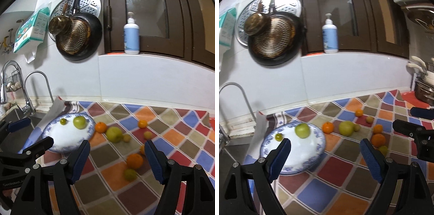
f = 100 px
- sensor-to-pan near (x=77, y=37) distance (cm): 32
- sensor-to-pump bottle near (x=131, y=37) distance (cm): 31
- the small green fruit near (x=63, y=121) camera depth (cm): 39
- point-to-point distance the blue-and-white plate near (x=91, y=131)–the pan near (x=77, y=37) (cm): 36
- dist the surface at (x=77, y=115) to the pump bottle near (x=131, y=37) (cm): 40
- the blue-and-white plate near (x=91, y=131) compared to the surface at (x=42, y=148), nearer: surface at (x=42, y=148)
